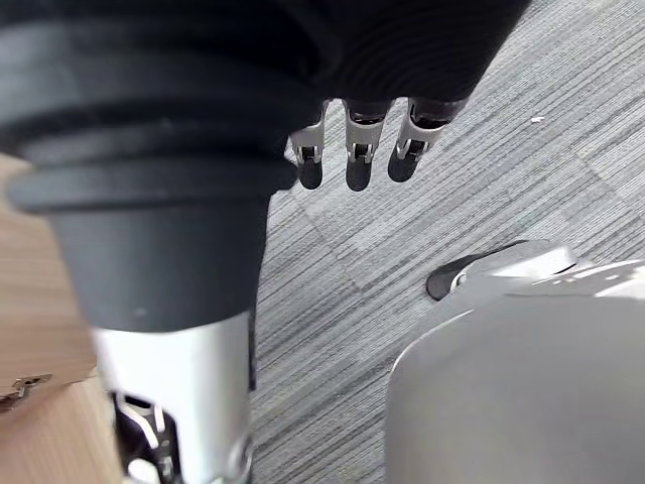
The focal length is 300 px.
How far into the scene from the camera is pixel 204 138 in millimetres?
41

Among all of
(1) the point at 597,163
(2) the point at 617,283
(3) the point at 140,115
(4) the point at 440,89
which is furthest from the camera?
(1) the point at 597,163

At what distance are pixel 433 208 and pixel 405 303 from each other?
196 millimetres

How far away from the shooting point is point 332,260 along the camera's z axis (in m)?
0.629

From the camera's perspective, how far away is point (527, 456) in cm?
10.2

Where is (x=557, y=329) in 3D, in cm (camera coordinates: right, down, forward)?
(11.1, 3.5, 13.7)

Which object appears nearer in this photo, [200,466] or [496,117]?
[200,466]

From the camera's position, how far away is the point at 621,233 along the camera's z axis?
1.744 feet

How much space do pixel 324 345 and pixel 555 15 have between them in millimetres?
821

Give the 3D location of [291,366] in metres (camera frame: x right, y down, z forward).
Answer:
(-0.045, 0.228, 0.609)

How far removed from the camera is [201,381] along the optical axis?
0.067 m

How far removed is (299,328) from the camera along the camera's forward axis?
619mm

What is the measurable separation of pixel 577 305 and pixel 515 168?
1.782ft

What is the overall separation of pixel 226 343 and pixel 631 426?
128 mm

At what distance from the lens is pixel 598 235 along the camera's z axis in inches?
21.18

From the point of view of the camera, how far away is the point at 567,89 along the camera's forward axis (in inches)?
22.92

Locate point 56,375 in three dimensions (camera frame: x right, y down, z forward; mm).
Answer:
(-498, 238, 581)

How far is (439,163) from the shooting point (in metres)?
0.614

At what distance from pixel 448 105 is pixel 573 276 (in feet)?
0.510

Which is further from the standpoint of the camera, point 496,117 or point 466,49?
point 496,117

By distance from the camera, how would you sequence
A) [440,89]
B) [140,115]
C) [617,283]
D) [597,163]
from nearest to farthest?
[140,115] < [440,89] < [617,283] < [597,163]

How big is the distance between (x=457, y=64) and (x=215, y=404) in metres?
0.089

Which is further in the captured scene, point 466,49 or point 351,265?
point 351,265
